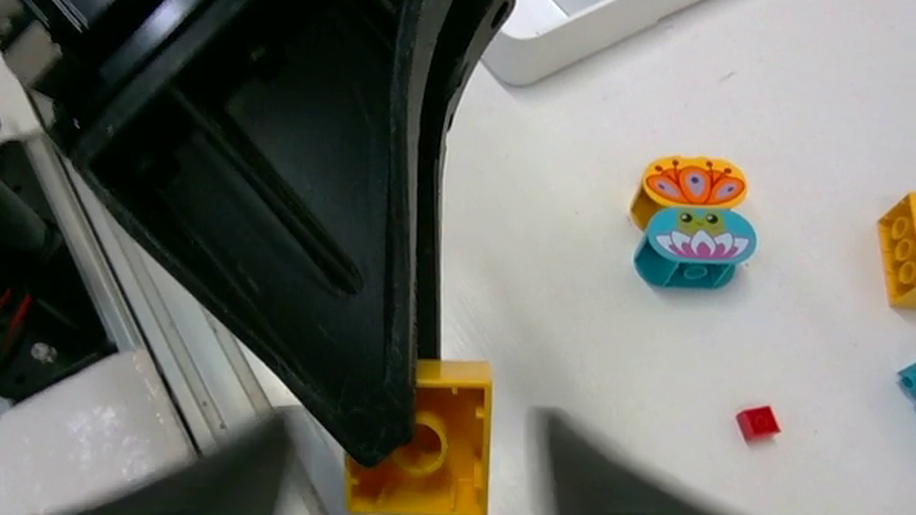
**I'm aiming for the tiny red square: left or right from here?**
right

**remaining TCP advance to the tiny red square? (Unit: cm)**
about 9.9 cm

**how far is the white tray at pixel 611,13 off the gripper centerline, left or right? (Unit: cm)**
right: 12.5 cm

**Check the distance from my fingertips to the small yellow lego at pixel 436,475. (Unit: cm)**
about 1.8 cm

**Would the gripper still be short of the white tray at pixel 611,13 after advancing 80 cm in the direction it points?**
no

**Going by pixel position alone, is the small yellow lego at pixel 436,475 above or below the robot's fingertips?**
below

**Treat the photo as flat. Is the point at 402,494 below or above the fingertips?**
below

